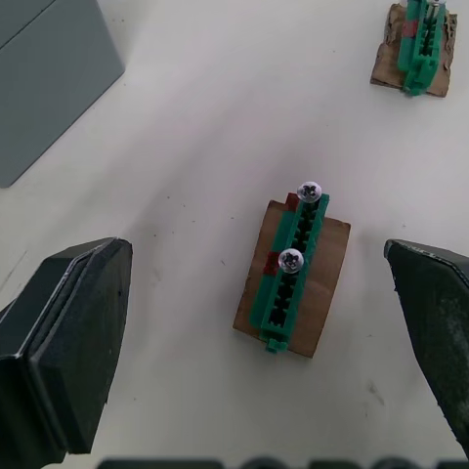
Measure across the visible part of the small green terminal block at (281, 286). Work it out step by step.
True size ~ 4.2 cm
Endpoints: (265, 342), (307, 203)
Size in the image = sqrt((307 - 265)**2 + (342 - 203)**2) = 145 px
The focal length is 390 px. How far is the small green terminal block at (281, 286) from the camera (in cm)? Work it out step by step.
Depth = focal length * true size / size in the image = 390 * 4.2 / 145 = 11.3 cm
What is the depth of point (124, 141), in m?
0.145
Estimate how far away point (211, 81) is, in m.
0.149
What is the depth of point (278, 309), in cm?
10.9
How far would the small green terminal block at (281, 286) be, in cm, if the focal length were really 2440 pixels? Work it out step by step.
Depth = focal length * true size / size in the image = 2440 * 4.2 / 145 = 70.7 cm
